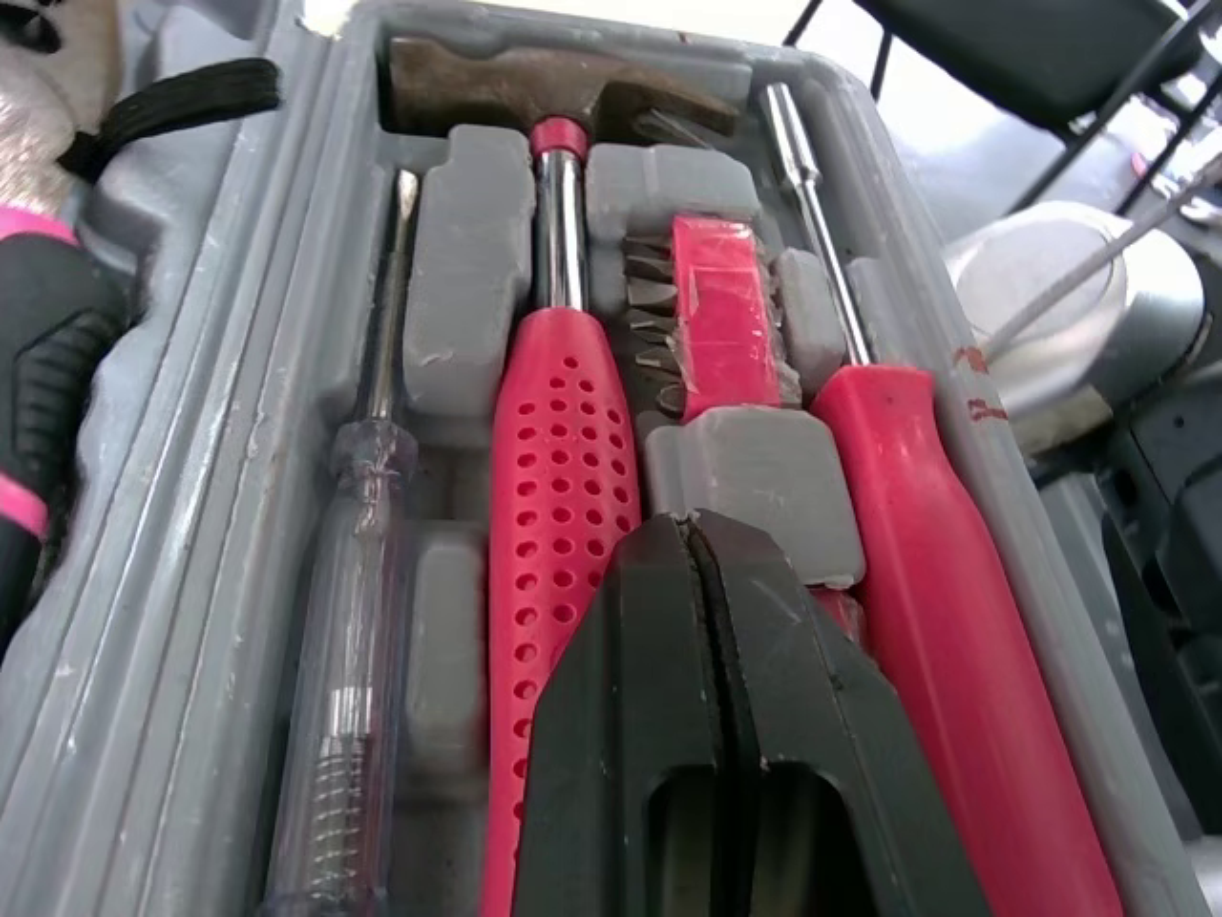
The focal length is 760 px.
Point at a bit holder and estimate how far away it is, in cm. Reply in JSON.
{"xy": [728, 306], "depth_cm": 12.6}
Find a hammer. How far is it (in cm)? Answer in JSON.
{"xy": [556, 86], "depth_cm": 15.0}
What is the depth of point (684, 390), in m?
0.117
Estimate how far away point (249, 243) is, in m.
0.111
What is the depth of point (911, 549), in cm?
10.4
